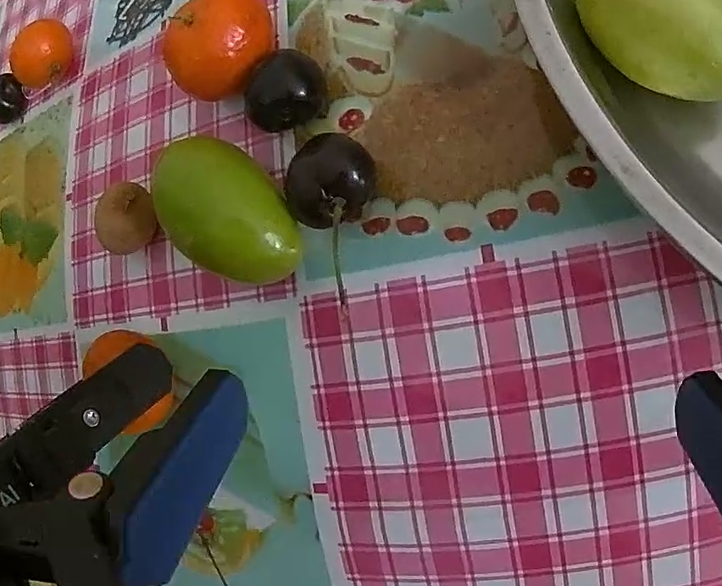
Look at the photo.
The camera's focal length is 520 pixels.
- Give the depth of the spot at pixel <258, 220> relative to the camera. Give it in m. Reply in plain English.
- The depth of the spot at pixel <258, 220> is 0.143 meters.
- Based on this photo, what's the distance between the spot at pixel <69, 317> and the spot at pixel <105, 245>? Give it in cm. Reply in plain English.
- Going straight from the spot at pixel <69, 317> to the spot at pixel <105, 245> covers 6.1 centimeters.
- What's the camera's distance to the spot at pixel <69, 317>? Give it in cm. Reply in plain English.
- The camera is separated from the spot at pixel <69, 317> by 21.6 centimeters.
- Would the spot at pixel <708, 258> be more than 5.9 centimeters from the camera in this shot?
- yes
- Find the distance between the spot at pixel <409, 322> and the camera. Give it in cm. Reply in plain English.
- The range from the camera to the spot at pixel <409, 322> is 15.1 centimeters.
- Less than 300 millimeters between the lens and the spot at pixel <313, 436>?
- yes
